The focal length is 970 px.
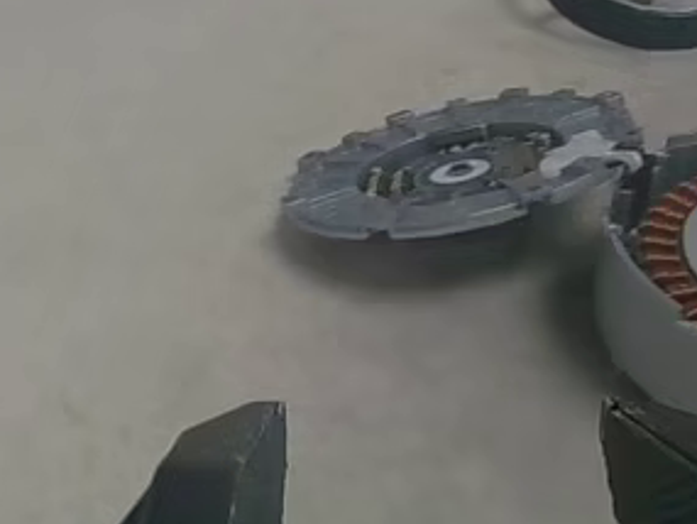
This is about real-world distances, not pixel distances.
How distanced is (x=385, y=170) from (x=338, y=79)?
0.268 ft

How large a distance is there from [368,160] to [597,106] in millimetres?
58

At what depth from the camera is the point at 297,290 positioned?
22.7 centimetres

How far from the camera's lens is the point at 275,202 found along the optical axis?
258mm

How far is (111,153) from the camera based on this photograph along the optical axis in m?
0.28

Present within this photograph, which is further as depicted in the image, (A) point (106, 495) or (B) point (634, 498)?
(A) point (106, 495)

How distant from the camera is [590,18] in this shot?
0.33 metres

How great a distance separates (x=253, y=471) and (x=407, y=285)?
0.15 m

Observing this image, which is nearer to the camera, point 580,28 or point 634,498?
point 634,498

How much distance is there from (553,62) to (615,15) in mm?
25

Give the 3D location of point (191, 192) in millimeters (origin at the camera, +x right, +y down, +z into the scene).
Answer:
(-42, -18, 264)

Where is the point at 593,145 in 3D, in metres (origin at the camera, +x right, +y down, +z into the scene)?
(0.056, -0.026, 0.224)

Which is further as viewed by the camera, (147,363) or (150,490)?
(147,363)

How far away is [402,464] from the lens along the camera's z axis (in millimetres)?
179

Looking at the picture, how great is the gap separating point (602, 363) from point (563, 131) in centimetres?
6.1

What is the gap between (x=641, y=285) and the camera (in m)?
0.18

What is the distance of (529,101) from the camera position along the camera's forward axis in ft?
0.83

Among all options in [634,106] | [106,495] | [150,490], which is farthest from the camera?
[634,106]

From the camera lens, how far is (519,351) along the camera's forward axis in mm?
206

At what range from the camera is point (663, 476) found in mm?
83

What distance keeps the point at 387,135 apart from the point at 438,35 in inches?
3.82

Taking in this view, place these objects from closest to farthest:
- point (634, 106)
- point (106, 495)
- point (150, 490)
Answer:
point (150, 490) → point (106, 495) → point (634, 106)

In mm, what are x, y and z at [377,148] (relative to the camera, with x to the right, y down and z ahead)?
(7, -28, 245)
